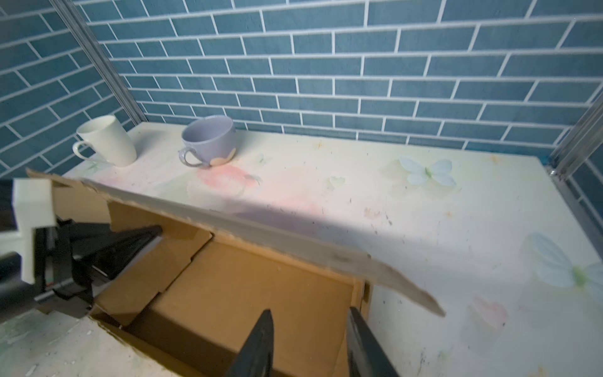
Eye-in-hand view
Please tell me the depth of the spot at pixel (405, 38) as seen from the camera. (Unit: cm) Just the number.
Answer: 40
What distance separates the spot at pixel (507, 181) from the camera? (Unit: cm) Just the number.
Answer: 41
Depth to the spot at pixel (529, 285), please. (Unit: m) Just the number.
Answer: 0.28
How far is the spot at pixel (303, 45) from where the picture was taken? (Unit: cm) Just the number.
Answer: 46
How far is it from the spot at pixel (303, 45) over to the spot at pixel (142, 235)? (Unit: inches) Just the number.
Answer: 18
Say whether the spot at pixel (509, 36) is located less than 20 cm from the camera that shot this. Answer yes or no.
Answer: No
